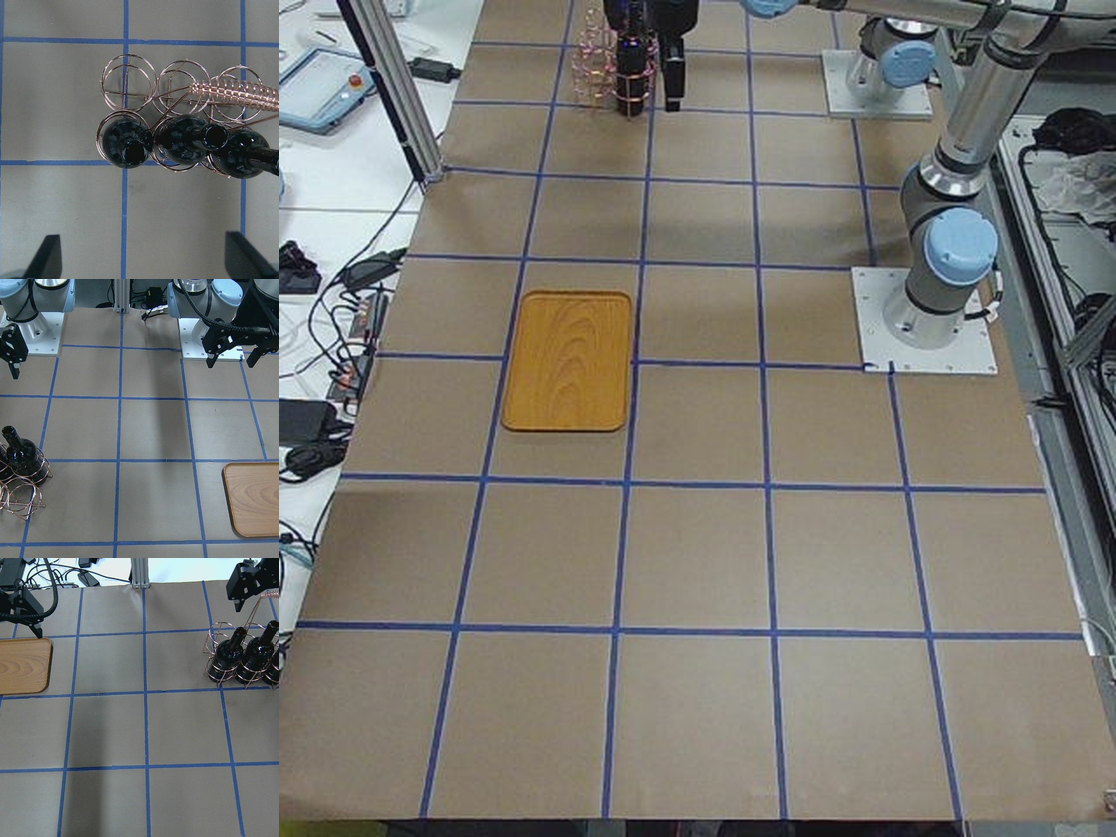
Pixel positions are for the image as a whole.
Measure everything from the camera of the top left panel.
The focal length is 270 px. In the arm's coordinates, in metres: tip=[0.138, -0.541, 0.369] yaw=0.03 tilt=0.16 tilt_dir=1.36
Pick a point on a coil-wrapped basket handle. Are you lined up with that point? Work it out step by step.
Coil-wrapped basket handle: at (241, 96)
Going straight down, the gripper lands at: (121, 180)
Error right in the picture ≈ 0.085 m
Error up in the picture ≈ 0.093 m
Picture right, in the arm's axes = (cos(yaw), sin(yaw)) = (cos(0.03), sin(0.03)) = (1.000, 0.030)
Picture up, in the arm's axes = (-sin(yaw), cos(yaw)) = (-0.030, 1.000)
Move = error right · picture right + error up · picture up = 0.085 · (1.000, 0.030) + 0.093 · (-0.030, 1.000) = (0.082, 0.096) m
New position = tip + move = (0.138, -0.541) + (0.082, 0.096) = (0.220, -0.445) m
Distance to move = √(0.082² + 0.096²) = 0.126 m
Lined up (within 0.02 m)? 0.126 ≥ 0.02, so no
